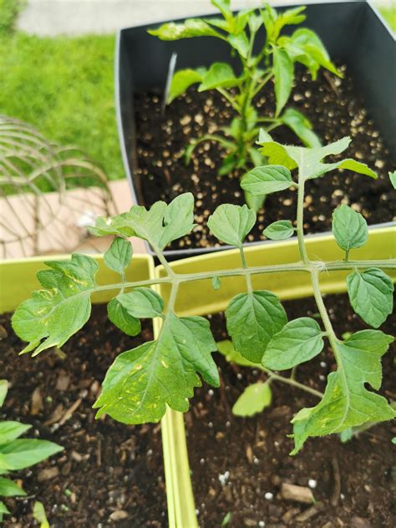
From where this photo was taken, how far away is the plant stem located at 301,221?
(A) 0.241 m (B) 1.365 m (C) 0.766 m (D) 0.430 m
D
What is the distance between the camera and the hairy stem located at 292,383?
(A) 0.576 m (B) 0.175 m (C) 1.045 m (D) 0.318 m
A
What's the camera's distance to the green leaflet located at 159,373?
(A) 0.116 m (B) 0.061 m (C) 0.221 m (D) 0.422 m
D
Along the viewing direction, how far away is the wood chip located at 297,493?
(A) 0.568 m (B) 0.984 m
A
